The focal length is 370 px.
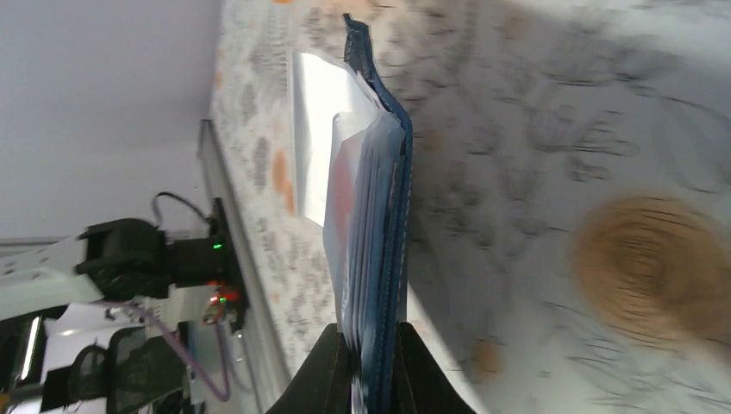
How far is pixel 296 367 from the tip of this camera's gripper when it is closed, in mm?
243

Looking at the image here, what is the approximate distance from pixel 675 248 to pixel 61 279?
19.25 inches

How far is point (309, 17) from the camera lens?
27.8 centimetres

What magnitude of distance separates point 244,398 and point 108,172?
491 mm

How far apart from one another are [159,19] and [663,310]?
2.210 feet

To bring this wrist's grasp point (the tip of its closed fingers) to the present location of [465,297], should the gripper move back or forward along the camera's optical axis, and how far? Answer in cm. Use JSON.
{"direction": "forward", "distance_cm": 5.6}

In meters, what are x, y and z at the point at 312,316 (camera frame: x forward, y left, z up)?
(0.281, 0.041, -0.080)

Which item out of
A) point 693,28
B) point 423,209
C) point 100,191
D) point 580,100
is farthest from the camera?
point 100,191

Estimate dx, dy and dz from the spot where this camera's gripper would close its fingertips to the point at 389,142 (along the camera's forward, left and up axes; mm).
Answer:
(-4, -4, 50)

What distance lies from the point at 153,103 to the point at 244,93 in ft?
0.93

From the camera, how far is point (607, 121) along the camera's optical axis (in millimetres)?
105

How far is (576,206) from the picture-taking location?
0.11m

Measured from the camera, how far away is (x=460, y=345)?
0.15 m

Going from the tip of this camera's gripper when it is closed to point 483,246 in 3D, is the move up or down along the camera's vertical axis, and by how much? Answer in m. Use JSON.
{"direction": "up", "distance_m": 0.020}

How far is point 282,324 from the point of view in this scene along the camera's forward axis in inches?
13.32

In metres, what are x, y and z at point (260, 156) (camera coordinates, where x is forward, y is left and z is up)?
(0.387, 0.111, 0.056)

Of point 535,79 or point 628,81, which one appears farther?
point 535,79

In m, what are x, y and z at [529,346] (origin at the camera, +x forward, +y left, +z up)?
(0.127, -0.056, -0.047)

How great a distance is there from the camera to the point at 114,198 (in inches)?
27.62

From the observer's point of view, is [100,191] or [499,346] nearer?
[499,346]

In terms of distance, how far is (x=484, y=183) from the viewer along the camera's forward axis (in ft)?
0.47

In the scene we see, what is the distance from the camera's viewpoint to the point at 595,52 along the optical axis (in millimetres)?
107

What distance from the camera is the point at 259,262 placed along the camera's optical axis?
39.6 cm

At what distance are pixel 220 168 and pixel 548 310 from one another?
0.51 meters

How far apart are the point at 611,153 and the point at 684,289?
39mm

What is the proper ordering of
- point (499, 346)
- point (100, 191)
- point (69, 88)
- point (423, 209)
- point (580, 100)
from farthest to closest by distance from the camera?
point (100, 191) > point (69, 88) > point (423, 209) > point (499, 346) > point (580, 100)

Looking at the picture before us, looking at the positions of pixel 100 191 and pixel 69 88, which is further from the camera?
pixel 100 191
